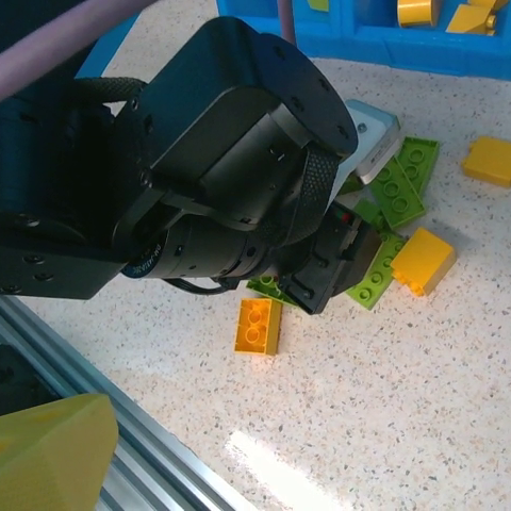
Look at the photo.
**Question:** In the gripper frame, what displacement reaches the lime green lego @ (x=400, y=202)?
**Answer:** Right 7.0 centimeters, down 3.9 centimeters and forward 26.3 centimeters.

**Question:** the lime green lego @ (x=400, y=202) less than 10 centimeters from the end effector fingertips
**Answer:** No.

